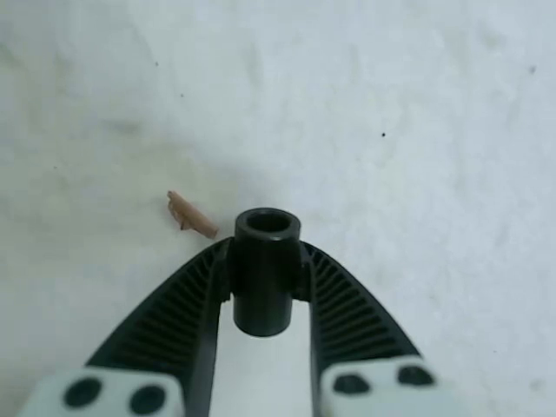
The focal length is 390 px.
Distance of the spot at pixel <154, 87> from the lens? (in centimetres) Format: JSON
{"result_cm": 13.0}
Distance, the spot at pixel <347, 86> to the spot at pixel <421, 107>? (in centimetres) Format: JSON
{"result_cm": 2.6}
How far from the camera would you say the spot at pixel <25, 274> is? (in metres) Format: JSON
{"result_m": 0.143}
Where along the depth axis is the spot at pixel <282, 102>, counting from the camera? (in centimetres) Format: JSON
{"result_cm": 13.1}
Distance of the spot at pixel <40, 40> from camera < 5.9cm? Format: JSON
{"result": false}
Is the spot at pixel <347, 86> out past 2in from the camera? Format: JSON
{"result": true}
